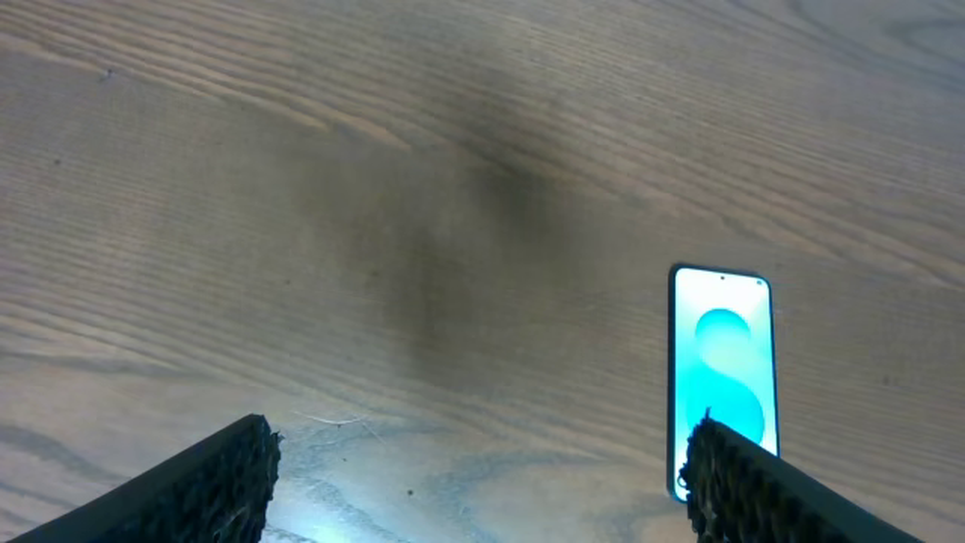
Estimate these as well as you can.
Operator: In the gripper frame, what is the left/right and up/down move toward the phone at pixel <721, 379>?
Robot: Right 0.163 m / down 0.144 m.
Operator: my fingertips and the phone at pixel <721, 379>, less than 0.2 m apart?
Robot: Nope.
